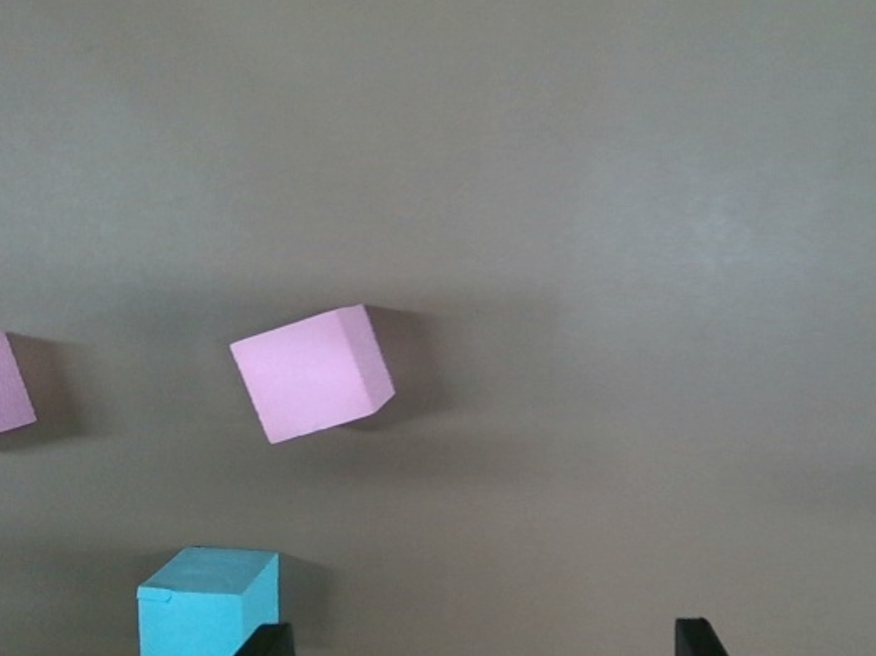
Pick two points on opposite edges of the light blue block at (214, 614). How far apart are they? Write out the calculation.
True size ≈ 8.5 cm
Endpoints: (137, 614), (281, 614)
Size in pixels = 281 - 137 = 144 px
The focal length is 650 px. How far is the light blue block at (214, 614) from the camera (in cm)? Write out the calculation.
Depth = focal length × true size / size in pixels = 650 × 8.5 / 144 = 38.4 cm
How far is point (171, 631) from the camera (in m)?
0.374
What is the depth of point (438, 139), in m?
0.379
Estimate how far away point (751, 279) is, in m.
0.393
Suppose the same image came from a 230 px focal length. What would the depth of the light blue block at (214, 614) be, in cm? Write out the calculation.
Depth = focal length × true size / size in pixels = 230 × 8.5 / 144 = 13.6 cm
